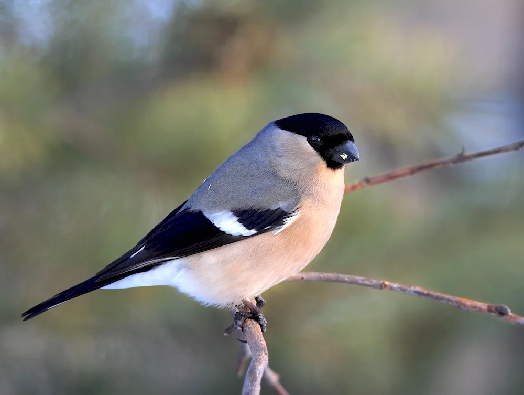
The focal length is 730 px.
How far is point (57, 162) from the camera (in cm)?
37.7
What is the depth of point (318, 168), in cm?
31.0
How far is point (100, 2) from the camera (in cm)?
37.8
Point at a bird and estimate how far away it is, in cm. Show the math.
Pixel: (242, 220)
Endpoints: (24, 320), (355, 147)
Span in the image = √((355 - 24)² + (320 - 147)²) = 373 px
Actual span ≈ 15.5 cm
Distance = focal length × actual span / span in the image = 730 × 15.5 / 373 = 30.3 cm
